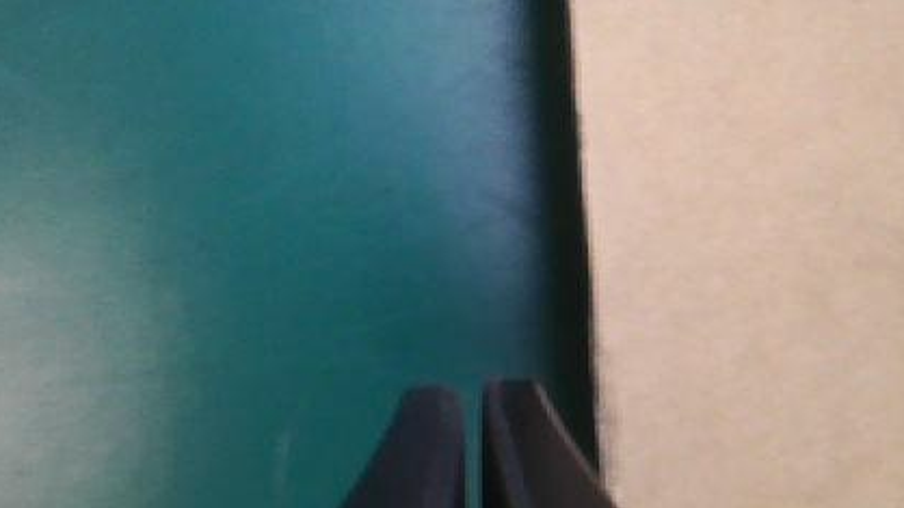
Question: Which way, and how far, should the hand shift sideways to be centered on the box located at (775, 150)? Give it in mm. Roughly is fine.
Answer: 65 mm right.

Question: If the gripper moves 60 mm in the direction it points, is it still short of the box located at (775, 150), or not? Reply YES or NO.
Answer: YES.

